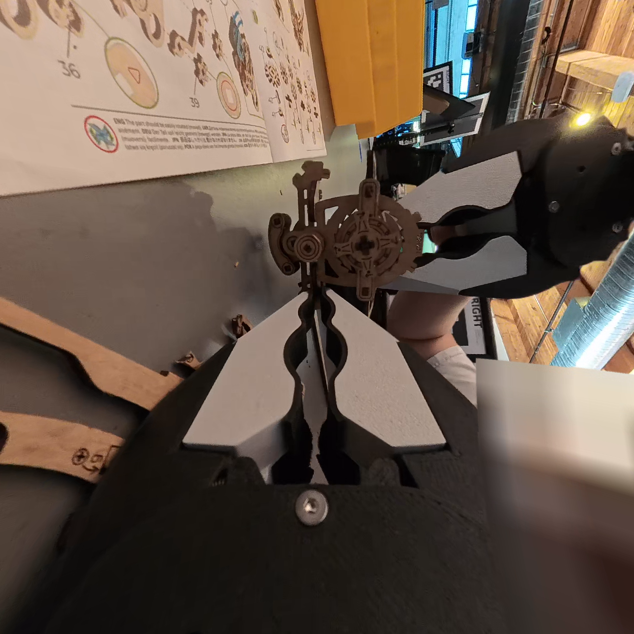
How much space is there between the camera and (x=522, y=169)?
142 mm

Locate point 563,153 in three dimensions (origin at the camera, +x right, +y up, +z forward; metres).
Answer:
(0.126, 0.084, 0.139)

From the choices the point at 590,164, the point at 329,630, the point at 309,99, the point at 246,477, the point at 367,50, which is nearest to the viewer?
the point at 329,630

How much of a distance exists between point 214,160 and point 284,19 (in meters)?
0.17

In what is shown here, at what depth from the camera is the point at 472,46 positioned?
175.56 inches

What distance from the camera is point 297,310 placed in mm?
114

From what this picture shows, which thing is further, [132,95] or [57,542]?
[132,95]

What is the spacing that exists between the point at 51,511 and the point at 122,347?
0.118ft

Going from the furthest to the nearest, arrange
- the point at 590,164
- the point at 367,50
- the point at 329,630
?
the point at 367,50 > the point at 590,164 > the point at 329,630

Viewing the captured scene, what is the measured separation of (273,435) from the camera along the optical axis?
0.07 meters

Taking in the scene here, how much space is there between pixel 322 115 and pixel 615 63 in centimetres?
527.1

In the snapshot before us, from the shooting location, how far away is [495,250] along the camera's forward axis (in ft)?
0.49

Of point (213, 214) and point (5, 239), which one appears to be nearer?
point (5, 239)

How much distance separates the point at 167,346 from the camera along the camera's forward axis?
0.283 ft

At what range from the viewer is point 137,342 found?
0.252 feet

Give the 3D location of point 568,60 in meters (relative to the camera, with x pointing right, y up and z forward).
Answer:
(3.437, 3.510, 3.710)

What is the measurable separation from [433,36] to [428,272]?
6705 millimetres

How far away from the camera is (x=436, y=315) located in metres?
0.35

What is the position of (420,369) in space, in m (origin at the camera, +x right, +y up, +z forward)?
(0.032, -0.016, 0.085)

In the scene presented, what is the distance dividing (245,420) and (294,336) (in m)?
0.04

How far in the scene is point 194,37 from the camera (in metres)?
0.10

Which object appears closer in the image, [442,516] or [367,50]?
[442,516]

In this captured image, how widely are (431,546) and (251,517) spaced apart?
31 millimetres
